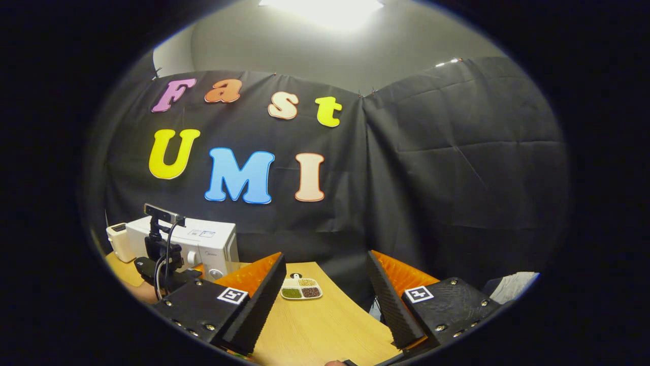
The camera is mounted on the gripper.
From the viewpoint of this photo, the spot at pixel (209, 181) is 67.0 cm away.
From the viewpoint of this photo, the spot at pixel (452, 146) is 51.9 cm away.
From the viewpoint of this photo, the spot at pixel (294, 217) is 85.3 cm away.
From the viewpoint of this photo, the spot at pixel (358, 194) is 95.5 cm away.
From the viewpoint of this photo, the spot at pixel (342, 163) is 98.8 cm away.
